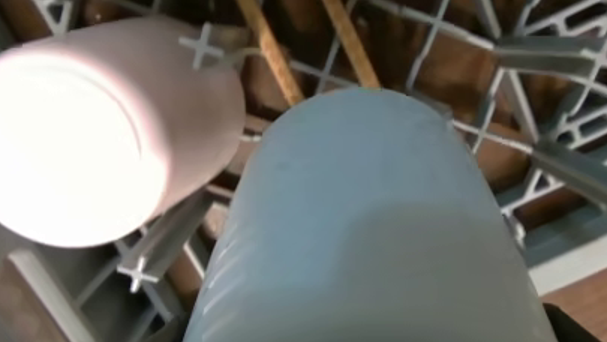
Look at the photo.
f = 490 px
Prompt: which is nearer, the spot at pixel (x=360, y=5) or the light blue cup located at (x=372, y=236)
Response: The light blue cup located at (x=372, y=236) is closer.

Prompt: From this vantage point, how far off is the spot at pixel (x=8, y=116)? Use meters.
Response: That's 0.133 meters.

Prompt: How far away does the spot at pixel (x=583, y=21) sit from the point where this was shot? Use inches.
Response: It's about 8.1 inches away.

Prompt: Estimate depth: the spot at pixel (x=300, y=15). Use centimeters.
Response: I'd say 22.6 centimeters.

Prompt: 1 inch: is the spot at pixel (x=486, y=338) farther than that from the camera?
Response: Yes

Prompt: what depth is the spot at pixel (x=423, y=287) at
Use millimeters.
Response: 63 millimeters.

